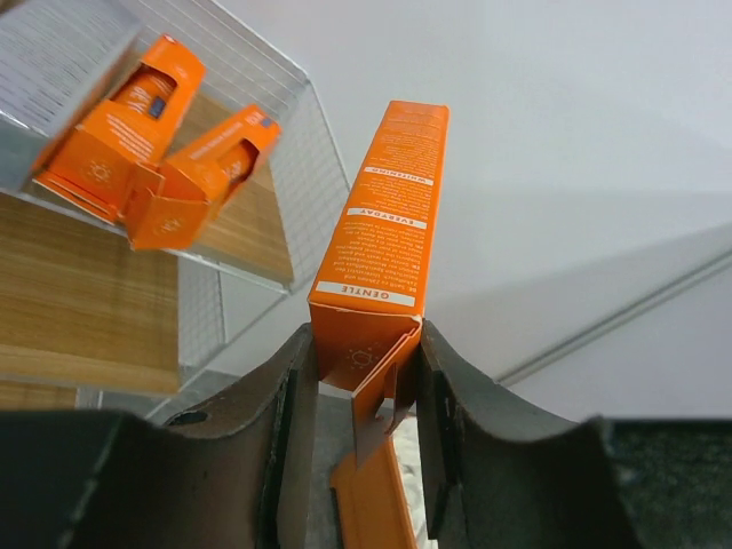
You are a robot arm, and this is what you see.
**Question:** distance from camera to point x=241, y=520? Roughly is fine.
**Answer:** 6 centimeters.

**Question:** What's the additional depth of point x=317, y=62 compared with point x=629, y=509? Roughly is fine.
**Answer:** 37 centimeters.

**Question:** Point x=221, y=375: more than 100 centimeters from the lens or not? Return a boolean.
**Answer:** False

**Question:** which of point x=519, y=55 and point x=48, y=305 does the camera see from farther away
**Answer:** Point x=519, y=55.

